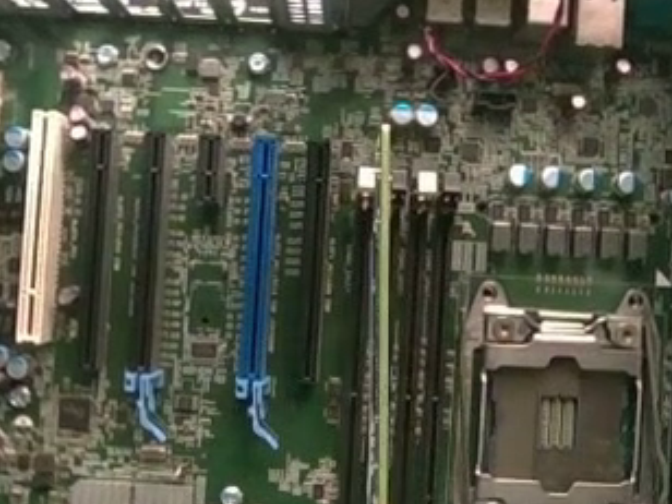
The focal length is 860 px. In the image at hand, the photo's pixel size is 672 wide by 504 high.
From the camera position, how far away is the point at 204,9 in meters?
0.313

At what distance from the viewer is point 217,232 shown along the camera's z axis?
331mm

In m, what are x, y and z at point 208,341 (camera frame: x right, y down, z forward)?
(-0.049, 0.034, 0.330)

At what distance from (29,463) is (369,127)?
18.3 centimetres

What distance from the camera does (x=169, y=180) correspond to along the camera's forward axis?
32.9cm

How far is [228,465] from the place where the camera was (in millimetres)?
330

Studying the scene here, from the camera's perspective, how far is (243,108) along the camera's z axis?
0.332 metres

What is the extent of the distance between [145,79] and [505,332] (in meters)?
0.169

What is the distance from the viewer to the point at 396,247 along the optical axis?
32.9 cm

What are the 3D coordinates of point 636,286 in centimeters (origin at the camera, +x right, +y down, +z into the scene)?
(11.5, 1.3, 33.1)

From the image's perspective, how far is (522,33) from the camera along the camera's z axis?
0.316 m

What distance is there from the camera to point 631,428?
1.076 ft

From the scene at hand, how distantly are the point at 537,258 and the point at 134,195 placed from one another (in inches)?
6.19

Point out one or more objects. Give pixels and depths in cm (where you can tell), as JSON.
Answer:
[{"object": "ram", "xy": [385, 328]}, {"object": "empty processor socket", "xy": [559, 426], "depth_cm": 32.7}, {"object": "motherboard", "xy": [188, 415], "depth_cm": 33.0}]

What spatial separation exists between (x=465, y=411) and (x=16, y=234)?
185mm
